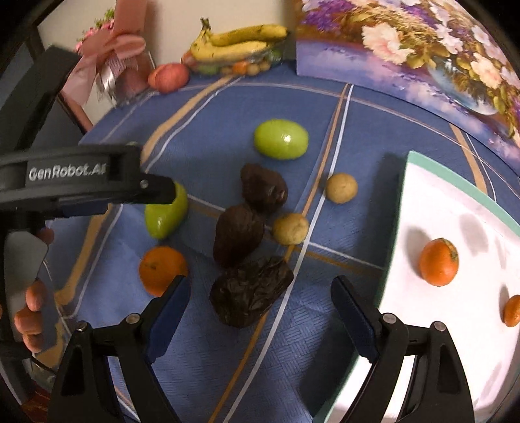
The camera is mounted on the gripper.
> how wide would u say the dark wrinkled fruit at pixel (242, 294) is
0.032 m
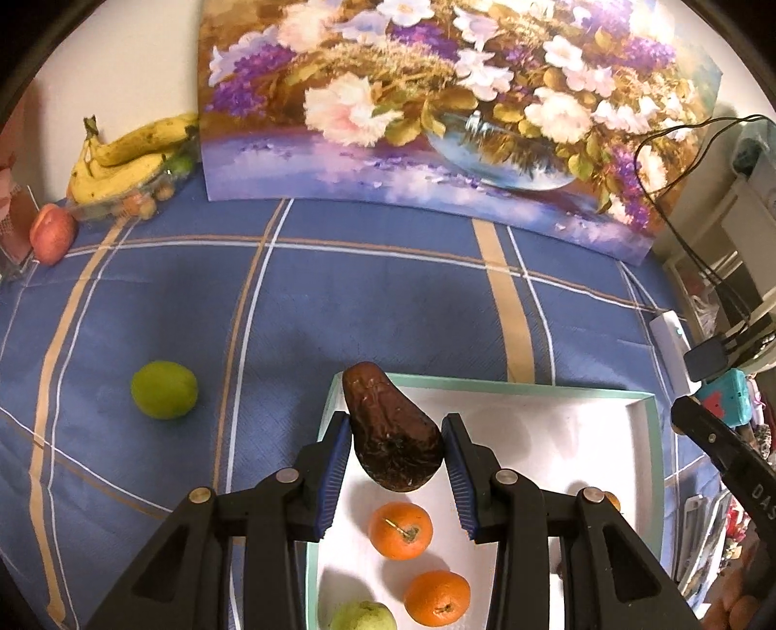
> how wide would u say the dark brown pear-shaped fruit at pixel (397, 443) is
0.029 m
